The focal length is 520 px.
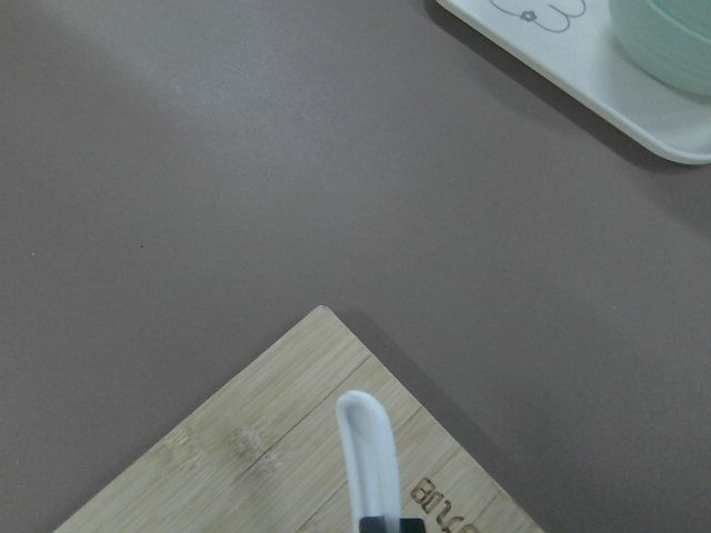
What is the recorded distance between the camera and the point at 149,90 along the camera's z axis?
0.992 ft

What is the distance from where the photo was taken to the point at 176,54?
31.4cm

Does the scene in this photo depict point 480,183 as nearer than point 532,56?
Yes

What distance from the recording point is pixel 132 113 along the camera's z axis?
0.30 meters

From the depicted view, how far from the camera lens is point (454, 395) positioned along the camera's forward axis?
9.30 inches

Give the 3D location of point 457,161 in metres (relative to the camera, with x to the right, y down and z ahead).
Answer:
(0.056, -0.060, 0.288)

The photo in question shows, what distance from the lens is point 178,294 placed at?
25.3 centimetres

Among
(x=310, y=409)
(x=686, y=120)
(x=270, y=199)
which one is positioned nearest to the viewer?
(x=310, y=409)

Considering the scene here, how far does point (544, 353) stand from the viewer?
9.66 inches

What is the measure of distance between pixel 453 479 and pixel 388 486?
0.208 ft

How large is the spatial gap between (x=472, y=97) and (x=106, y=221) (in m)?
0.22

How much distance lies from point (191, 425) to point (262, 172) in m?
0.14

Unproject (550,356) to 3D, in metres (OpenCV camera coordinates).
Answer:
(0.092, 0.041, 0.245)

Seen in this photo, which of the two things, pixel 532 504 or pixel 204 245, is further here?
pixel 204 245

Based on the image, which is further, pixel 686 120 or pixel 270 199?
pixel 686 120

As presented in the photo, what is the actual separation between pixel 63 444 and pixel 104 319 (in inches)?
2.27

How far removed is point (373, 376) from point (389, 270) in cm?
5.9

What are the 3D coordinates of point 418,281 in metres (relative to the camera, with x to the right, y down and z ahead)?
(0.031, 0.006, 0.259)

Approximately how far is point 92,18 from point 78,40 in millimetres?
20

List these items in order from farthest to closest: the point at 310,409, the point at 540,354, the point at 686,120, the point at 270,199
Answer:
the point at 686,120 → the point at 270,199 → the point at 540,354 → the point at 310,409

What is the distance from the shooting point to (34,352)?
0.24 m

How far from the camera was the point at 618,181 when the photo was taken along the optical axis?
0.28 metres

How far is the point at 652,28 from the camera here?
0.28m
